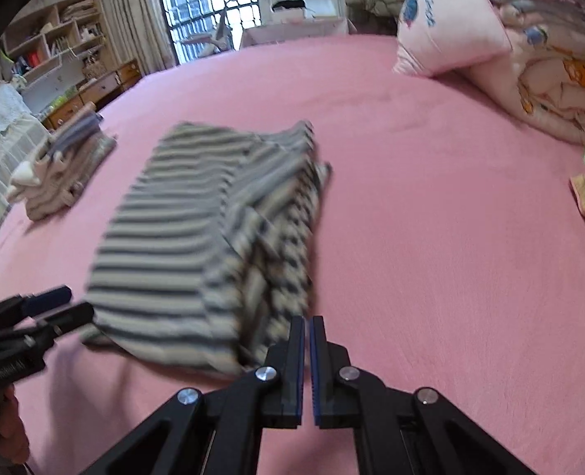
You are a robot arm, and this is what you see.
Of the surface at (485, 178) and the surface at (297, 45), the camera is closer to the surface at (485, 178).
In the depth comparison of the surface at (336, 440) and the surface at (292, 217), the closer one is the surface at (336, 440).
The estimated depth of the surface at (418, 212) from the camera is twenty-three centimetres.
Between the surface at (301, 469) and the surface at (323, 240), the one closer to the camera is the surface at (301, 469).
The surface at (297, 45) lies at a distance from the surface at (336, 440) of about one hundred twenty-nine centimetres.
